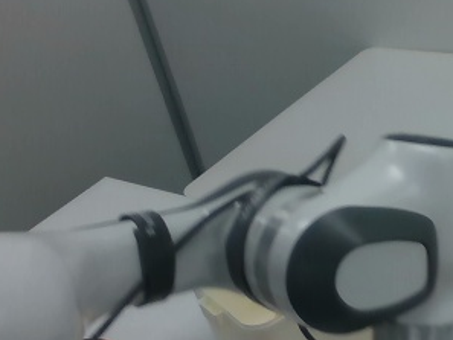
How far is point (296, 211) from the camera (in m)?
0.607
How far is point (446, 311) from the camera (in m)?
0.652
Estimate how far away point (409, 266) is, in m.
0.607
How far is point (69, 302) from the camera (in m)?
0.522
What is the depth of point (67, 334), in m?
0.517
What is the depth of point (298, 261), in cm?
58.5
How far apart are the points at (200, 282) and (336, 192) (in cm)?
13.5
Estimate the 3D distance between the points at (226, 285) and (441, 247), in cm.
16.3
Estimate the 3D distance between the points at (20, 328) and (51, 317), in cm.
2.0
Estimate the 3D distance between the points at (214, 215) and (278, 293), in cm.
10.0
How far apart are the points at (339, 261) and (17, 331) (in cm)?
19.8
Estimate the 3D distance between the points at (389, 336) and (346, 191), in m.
0.120
